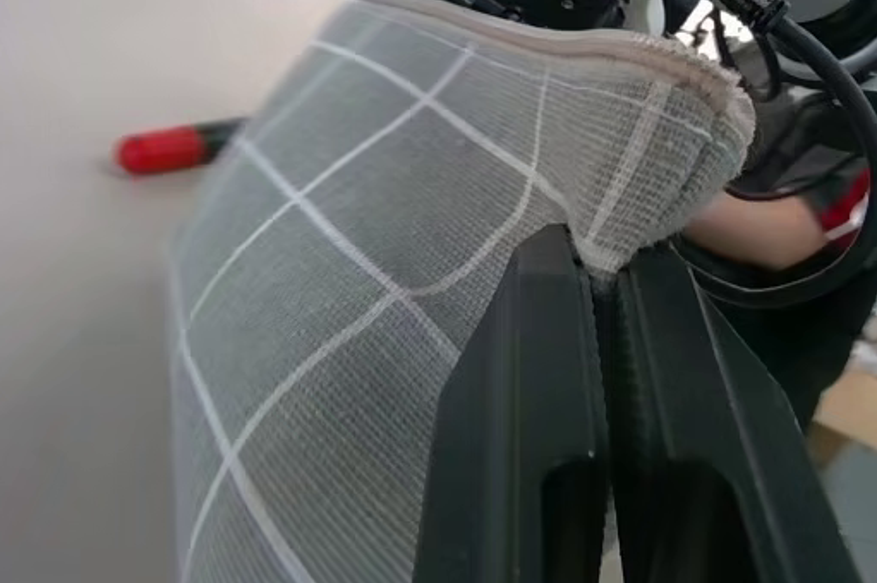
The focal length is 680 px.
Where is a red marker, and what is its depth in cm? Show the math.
Position in the image: (174, 148)
Edge pixels: (177, 128), (184, 168)
Span in the image = √((184 - 177)² + (168 - 128)²) = 41 px
Real span ≈ 1.9 cm
Depth = focal length × real span / span in the image = 680 × 1.9 / 41 = 31.5 cm
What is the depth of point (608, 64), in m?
0.096
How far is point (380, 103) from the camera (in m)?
0.155
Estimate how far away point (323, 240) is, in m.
0.139
